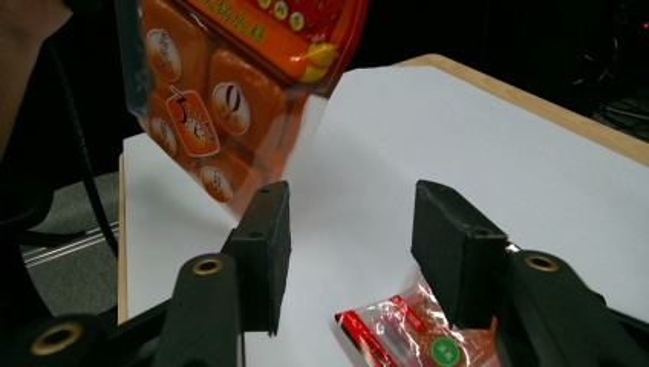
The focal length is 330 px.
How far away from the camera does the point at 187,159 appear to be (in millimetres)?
277

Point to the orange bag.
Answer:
(230,84)

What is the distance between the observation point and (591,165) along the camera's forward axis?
13.74 inches

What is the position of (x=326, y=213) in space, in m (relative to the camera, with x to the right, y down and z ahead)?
(0.003, 0.030, 0.336)

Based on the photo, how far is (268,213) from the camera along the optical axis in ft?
0.278

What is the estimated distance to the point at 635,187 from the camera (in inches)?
12.62

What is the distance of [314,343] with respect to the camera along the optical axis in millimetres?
240

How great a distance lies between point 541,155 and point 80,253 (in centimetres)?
147.4

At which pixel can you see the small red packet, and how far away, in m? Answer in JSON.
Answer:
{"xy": [414, 328], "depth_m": 0.222}

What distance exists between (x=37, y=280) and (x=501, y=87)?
1520 millimetres

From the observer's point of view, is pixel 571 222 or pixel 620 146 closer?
pixel 571 222

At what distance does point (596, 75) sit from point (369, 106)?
1.572 metres

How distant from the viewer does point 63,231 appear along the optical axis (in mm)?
1330

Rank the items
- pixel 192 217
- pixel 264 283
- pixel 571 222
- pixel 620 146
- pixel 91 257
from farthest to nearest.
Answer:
1. pixel 91 257
2. pixel 620 146
3. pixel 192 217
4. pixel 571 222
5. pixel 264 283

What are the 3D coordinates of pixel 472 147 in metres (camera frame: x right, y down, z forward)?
(0.175, -0.042, 0.392)

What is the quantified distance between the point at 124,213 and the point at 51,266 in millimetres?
1159

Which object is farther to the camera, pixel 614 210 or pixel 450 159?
pixel 450 159

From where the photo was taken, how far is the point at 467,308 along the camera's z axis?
2.90 inches

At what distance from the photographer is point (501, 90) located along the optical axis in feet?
1.661
